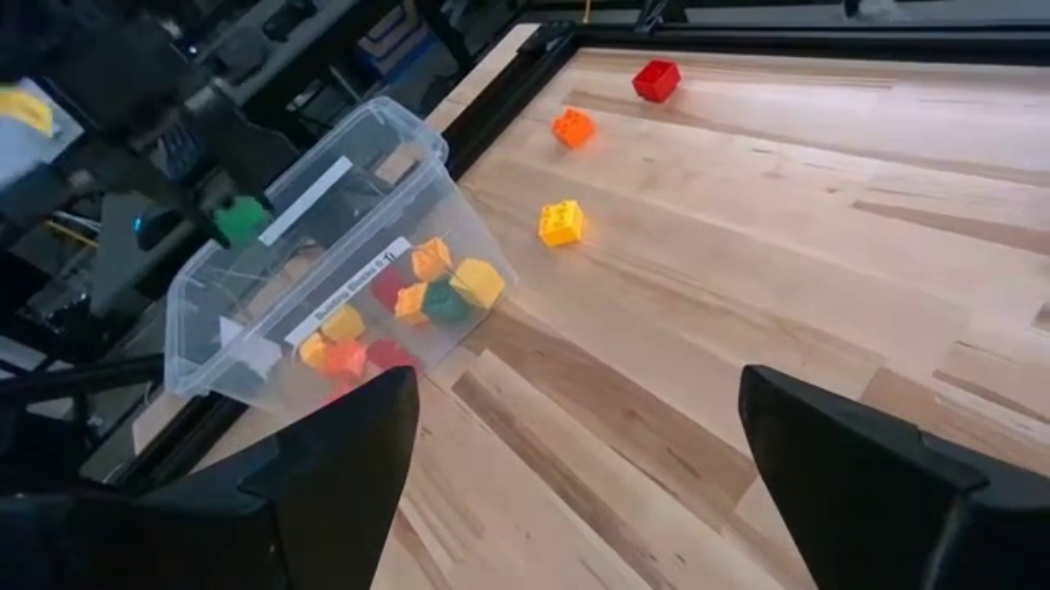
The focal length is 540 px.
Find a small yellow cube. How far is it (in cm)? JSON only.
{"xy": [479, 284], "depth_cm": 43.9}
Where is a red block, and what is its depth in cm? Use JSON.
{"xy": [658, 79], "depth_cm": 50.2}
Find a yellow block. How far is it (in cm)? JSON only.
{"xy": [345, 326], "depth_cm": 38.3}
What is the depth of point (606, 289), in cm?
41.8
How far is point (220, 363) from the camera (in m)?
0.344
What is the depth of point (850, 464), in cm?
7.5
